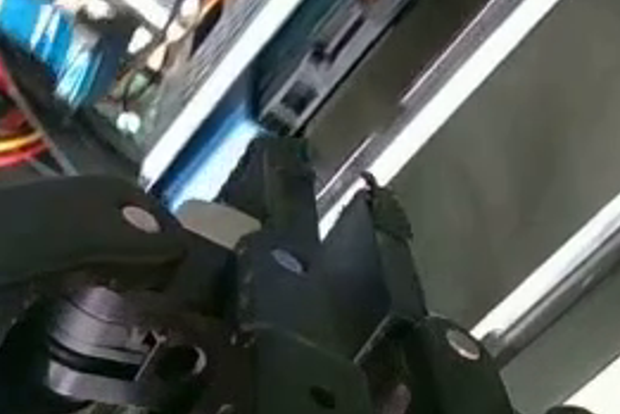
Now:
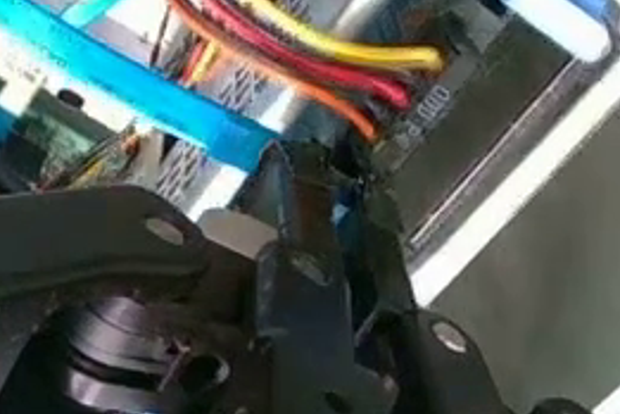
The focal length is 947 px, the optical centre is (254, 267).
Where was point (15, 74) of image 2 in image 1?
out of view
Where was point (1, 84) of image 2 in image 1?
out of view
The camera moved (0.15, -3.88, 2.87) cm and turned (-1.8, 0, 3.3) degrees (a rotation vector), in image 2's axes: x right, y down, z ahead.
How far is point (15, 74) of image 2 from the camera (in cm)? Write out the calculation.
Same point in image 1: out of view, so can't triangulate
Depth by eye ~ 24.8 cm
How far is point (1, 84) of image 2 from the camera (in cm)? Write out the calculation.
Same point in image 1: out of view, so can't triangulate
Depth by eye ~ 25.9 cm
